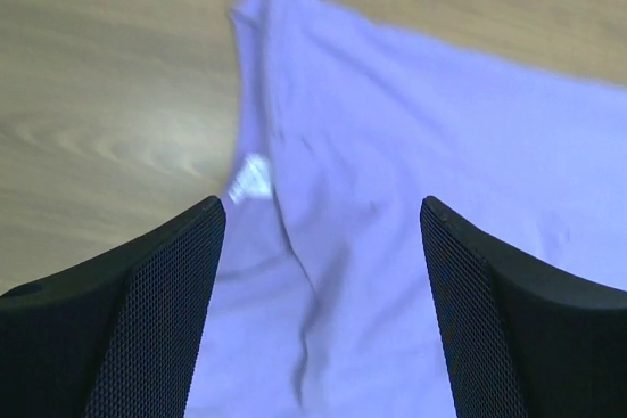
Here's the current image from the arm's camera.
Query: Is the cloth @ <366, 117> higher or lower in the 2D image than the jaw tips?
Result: In the 2D image, the cloth @ <366, 117> appears higher than the jaw tips.
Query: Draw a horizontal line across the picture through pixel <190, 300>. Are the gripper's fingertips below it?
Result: No.
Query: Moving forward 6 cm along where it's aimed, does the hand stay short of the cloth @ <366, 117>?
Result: Yes.
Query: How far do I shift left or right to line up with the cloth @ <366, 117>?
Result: Approximately 2.6 cm to the right.
